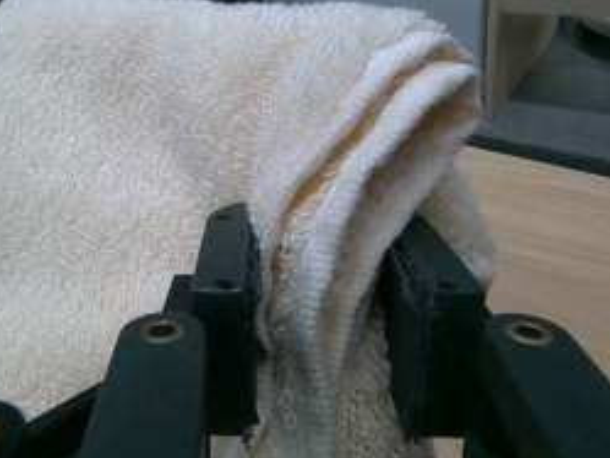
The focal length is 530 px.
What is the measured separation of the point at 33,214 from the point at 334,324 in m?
0.069

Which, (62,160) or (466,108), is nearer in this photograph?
(466,108)

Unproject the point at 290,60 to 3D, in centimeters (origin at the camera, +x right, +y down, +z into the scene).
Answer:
(-0.3, -2.8, 8.8)

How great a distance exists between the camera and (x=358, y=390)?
3.48 inches

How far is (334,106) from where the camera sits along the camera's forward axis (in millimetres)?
81

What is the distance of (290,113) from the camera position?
0.086 meters

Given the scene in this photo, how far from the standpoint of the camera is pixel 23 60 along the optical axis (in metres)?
0.118

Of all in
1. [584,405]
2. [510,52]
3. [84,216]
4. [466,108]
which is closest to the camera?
[584,405]

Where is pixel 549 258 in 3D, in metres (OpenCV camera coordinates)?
(0.175, 0.021, 0.395)

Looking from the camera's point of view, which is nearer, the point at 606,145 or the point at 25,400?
the point at 25,400

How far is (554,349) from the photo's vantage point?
6.8 centimetres

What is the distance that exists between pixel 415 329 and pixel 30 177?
0.284 ft

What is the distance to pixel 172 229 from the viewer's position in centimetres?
9.7

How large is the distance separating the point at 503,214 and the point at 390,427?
377 mm

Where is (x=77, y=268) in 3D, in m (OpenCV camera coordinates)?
(-0.045, 0.008, 0.101)

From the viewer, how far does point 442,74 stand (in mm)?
79

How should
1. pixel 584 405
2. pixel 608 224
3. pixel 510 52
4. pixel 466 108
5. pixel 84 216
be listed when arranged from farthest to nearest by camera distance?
pixel 510 52 > pixel 608 224 > pixel 84 216 > pixel 466 108 > pixel 584 405

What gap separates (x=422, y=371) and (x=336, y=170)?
31mm

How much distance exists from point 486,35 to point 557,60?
1.540 ft

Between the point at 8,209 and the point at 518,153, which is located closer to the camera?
the point at 8,209

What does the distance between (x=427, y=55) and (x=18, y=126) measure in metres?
0.091

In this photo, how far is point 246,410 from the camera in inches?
3.06

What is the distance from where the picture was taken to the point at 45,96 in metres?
0.115
